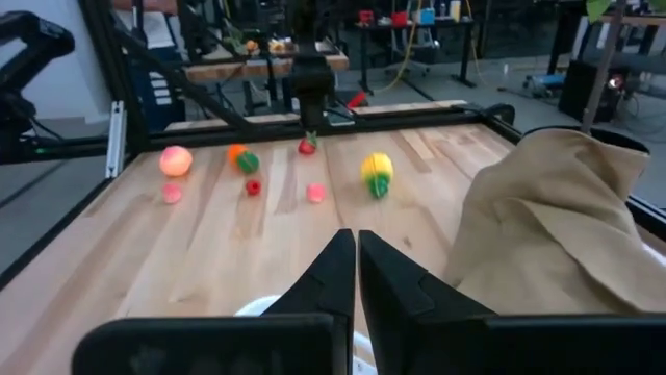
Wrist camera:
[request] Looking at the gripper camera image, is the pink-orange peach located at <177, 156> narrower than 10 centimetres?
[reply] yep
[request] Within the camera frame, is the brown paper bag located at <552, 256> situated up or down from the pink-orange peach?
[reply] down
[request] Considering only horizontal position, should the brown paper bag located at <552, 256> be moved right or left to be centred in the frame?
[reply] left
